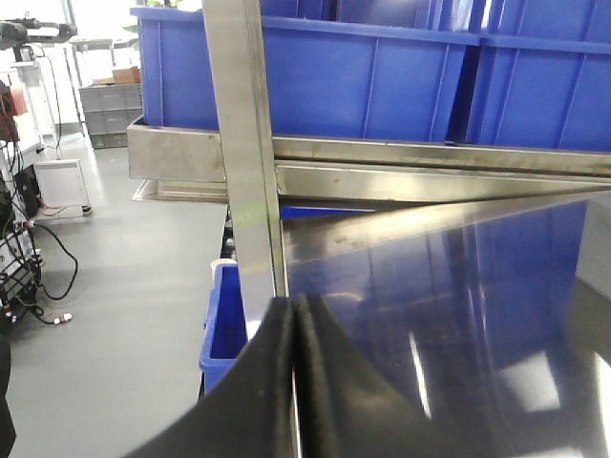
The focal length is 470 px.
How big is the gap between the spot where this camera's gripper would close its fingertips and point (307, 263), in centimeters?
38.6

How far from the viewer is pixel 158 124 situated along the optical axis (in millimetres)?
692

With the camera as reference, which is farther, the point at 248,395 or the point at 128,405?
the point at 128,405

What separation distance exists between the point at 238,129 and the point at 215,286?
21.86 inches

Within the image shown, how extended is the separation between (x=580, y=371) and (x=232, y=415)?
34.3 centimetres

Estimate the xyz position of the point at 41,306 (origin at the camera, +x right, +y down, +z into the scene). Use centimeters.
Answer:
(-105.3, 40.7, 197.6)

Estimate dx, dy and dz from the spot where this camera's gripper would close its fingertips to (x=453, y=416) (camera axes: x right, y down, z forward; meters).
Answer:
(0.099, 0.100, 0.177)

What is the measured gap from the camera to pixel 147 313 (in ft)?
6.132

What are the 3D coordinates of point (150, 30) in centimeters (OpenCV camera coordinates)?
(-19.3, -23.9, 63.3)

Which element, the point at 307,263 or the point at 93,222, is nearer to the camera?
the point at 307,263

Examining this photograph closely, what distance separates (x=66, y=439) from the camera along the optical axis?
51.74 inches

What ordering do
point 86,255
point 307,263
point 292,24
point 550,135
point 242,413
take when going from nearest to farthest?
point 242,413, point 307,263, point 292,24, point 550,135, point 86,255

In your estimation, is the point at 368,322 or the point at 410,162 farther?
the point at 410,162

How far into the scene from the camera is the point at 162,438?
0.062 meters

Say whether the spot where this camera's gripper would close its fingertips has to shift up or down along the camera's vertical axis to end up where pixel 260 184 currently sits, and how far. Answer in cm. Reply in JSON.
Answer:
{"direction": "up", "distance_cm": 6.2}

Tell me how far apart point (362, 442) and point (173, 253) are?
2381 mm

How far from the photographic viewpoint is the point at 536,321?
15.19 inches

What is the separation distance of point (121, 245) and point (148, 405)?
3.993ft

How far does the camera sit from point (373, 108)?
2.257 ft

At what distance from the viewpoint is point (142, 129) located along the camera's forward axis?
61.9 cm

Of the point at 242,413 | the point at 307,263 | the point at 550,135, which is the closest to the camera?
the point at 242,413

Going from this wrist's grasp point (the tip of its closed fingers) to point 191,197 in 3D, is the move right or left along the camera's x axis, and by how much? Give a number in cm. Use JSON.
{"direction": "left", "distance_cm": 14.6}

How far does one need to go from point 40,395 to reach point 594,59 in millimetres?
1663

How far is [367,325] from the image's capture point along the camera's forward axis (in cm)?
38.8

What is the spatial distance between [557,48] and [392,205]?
1.017 feet

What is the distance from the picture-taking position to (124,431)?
133.1 centimetres

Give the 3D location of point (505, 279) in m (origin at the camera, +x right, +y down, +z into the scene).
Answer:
(0.198, 0.066, 0.449)
